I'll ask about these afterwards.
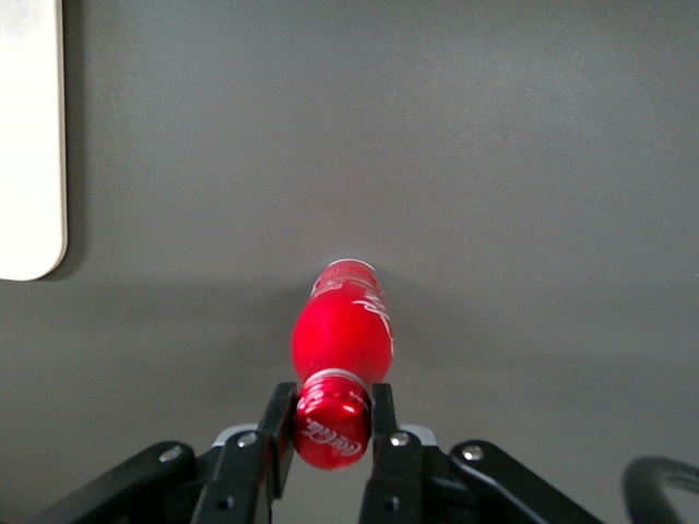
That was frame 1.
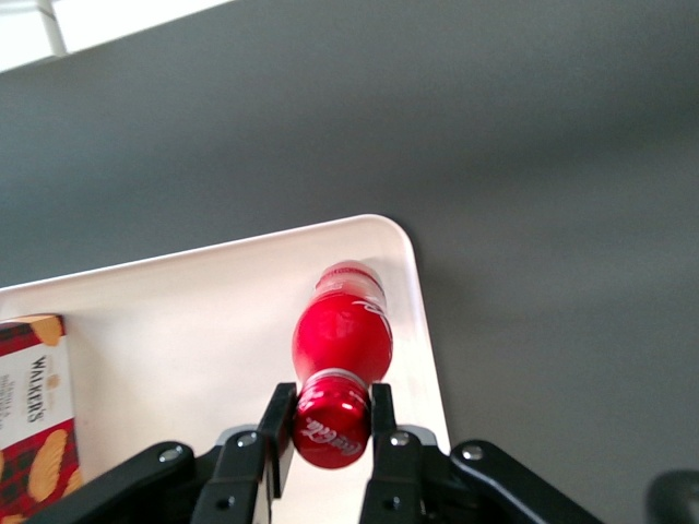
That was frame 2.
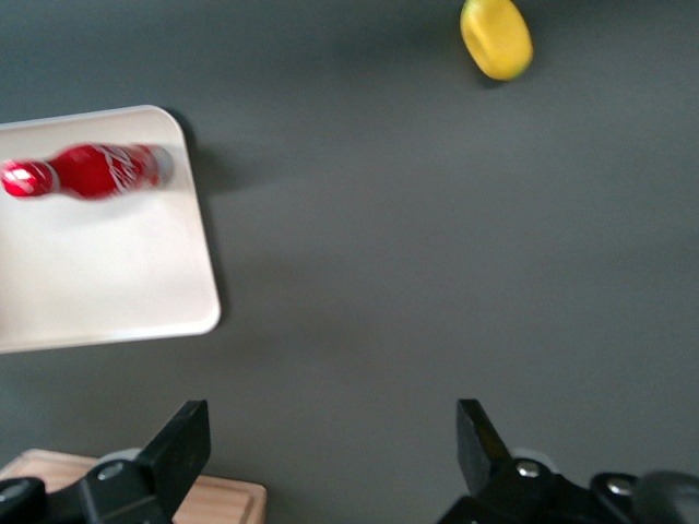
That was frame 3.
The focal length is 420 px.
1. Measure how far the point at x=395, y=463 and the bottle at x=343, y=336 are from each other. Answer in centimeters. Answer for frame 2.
7.6 cm
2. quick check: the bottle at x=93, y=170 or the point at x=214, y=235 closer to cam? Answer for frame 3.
the bottle at x=93, y=170
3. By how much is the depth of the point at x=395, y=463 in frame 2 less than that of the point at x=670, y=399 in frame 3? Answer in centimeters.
42.5 cm
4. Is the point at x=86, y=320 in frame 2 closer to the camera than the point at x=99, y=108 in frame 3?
yes
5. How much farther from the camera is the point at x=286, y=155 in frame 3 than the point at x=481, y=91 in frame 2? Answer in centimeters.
13.6 cm
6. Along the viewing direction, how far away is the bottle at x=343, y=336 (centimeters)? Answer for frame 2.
17.1 cm
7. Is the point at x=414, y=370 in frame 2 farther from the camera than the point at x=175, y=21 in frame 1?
yes
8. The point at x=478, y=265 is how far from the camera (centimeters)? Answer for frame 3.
48.7 cm
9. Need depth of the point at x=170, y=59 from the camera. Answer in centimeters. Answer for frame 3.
44.2 cm
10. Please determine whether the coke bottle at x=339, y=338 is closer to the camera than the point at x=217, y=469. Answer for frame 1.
no
